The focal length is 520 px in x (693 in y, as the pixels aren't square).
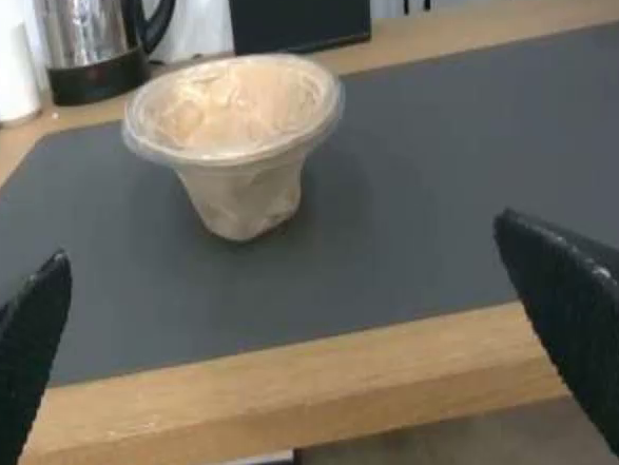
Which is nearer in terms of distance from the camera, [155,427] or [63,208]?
[155,427]

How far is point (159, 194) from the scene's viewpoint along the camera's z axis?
423mm

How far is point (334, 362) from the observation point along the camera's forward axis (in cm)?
25.0

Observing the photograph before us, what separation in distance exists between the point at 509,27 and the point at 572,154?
0.368 m

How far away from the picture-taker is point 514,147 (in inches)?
16.26

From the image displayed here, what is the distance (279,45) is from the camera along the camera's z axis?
0.734 meters

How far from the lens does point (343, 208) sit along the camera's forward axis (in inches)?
14.55

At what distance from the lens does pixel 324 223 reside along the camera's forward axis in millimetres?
356

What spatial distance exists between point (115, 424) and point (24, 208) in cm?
27.5

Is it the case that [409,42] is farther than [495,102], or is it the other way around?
[409,42]

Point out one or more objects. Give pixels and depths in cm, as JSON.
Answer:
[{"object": "bowl", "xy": [235, 121], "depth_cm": 42.5}]

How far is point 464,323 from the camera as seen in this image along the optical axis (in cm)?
26.5

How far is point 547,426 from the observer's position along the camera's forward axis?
1402mm

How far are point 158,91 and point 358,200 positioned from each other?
0.580 feet

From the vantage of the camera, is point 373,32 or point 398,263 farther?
point 373,32

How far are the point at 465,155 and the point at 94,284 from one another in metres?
0.285

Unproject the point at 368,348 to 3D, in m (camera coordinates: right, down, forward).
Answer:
(0.027, 0.042, 0.255)

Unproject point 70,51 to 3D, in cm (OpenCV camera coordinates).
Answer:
(-32.9, -18.7, 65.9)
